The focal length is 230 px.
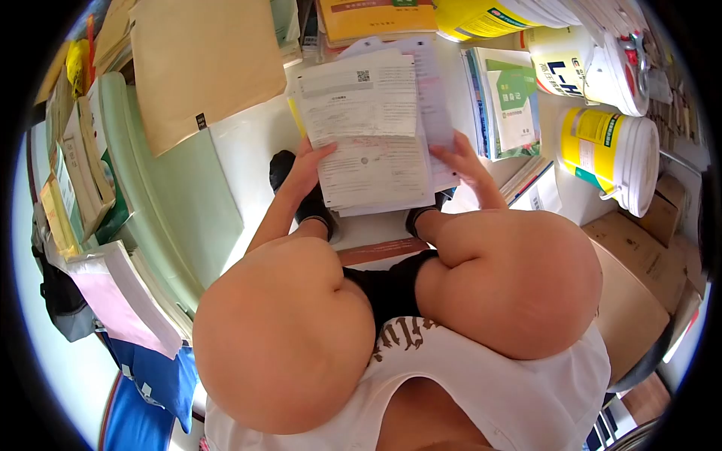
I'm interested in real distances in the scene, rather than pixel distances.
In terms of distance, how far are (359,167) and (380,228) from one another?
0.742 feet

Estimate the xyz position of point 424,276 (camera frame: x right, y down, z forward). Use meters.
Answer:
(0.088, 0.078, 0.334)

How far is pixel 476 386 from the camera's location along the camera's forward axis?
6.03 inches

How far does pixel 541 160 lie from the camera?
1.846 ft

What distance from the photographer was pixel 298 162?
414 mm

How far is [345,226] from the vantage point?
2.029ft

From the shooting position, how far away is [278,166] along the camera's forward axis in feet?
1.690

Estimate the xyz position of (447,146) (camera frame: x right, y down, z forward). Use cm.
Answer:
(15.6, -15.0, 40.6)

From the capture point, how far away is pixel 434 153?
42.2cm

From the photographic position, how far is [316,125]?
0.406 metres

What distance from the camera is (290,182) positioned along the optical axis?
1.362 ft

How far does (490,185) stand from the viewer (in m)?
0.392

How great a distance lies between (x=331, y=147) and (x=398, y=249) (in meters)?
0.334

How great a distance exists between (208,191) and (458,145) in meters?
0.526

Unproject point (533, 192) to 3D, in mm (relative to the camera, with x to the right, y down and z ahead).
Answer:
(526, -101, 579)
